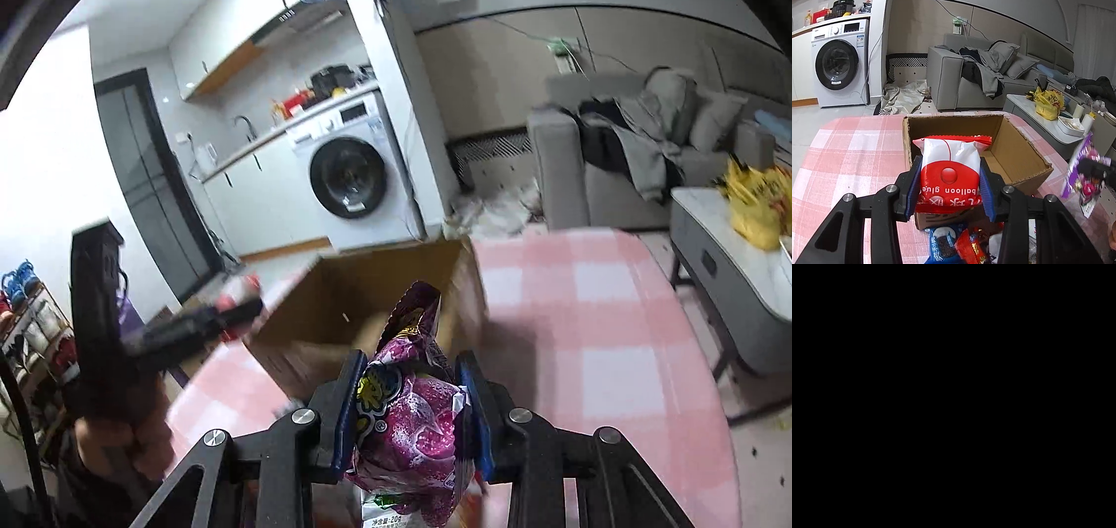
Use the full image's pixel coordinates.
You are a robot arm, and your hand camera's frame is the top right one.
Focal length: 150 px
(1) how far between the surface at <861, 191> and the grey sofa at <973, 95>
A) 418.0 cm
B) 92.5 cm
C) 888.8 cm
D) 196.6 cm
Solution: D)
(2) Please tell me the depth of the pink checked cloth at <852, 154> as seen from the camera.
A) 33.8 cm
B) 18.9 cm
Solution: A)
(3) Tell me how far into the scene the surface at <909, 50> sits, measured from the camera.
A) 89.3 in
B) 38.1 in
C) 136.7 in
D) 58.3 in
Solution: A)
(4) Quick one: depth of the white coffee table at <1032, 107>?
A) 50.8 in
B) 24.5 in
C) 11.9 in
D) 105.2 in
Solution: A)
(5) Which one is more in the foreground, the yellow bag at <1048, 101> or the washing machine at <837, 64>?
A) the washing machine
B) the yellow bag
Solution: B)
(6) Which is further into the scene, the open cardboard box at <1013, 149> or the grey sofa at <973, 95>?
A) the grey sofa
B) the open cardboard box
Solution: A)
